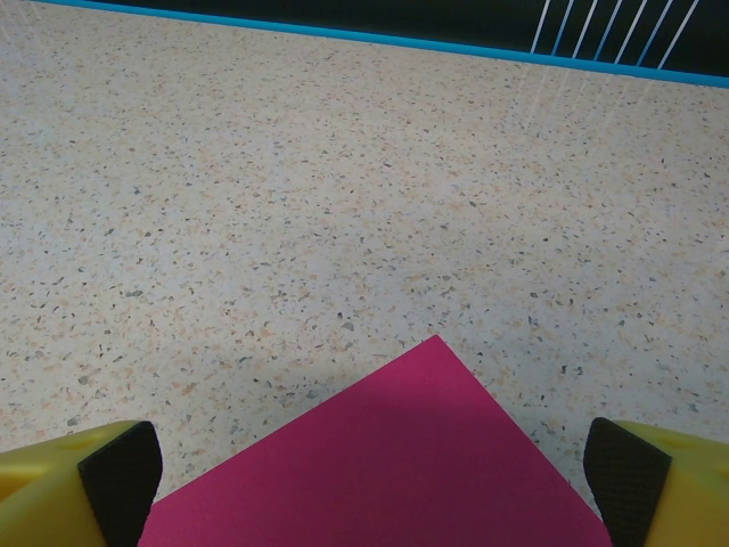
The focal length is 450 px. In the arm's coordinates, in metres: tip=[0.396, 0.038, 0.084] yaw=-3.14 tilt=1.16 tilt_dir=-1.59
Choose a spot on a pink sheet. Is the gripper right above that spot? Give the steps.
Pink sheet: pixel (411, 458)
Spot straight below the gripper: (361, 523)
Offset right in the image: about 0.018 m
Offset up in the image: about 0.022 m
Image right, in the arm's axes = (cos(yaw), sin(yaw)) = (cos(-3.14), sin(-3.14)) = (-1.000, -0.002)
Image up, in the arm's axes = (-sin(yaw), cos(yaw)) = (0.002, -1.000)
Move = offset right * image right + offset up * image up = 0.018 * (-1.000, -0.002) + 0.022 * (0.002, -1.000) = (-0.018, -0.022) m
Target = tip + move = (0.396, 0.038) + (-0.018, -0.022) = (0.378, 0.016) m
Length of the move = sqrt((-0.018)^2 + (-0.022)^2) = 0.028 m
Lined up (within 0.02 m)? 0.028 >= 0.02, so no
